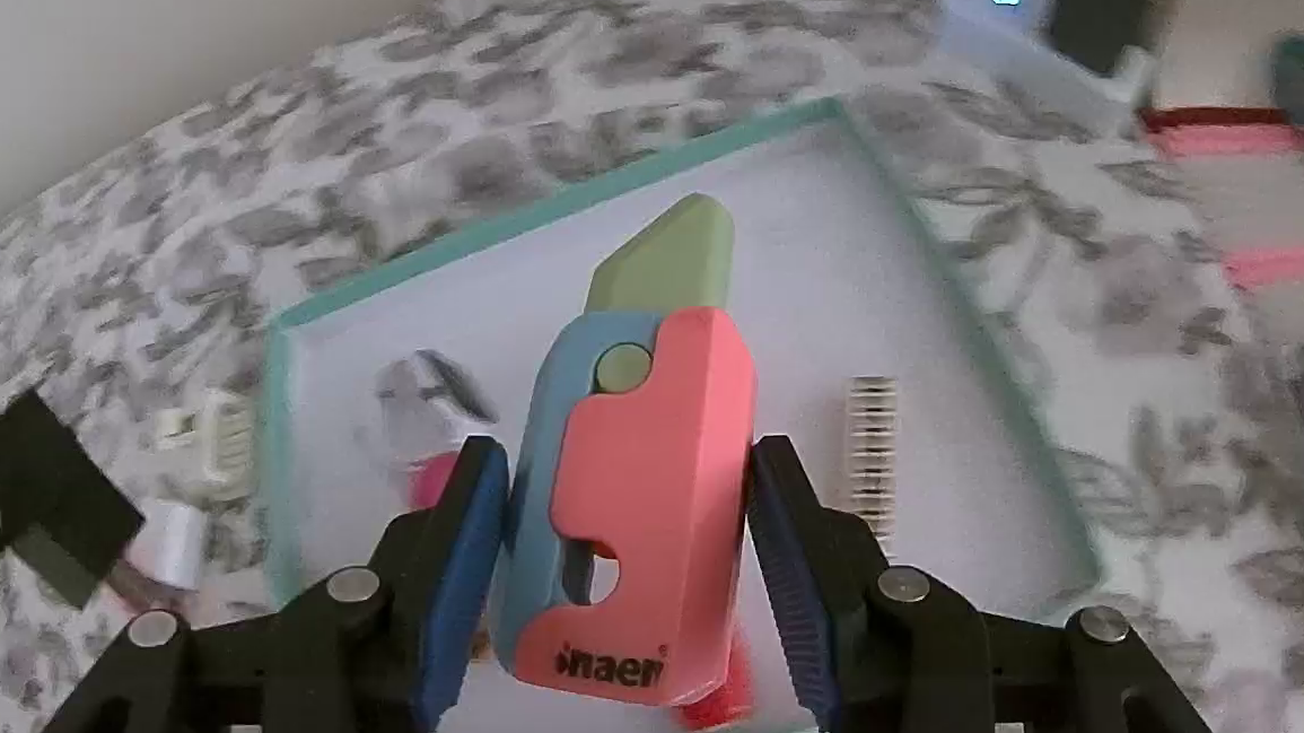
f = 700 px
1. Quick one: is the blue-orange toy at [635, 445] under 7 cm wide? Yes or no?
yes
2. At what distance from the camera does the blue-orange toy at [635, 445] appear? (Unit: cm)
approx. 11.0 cm
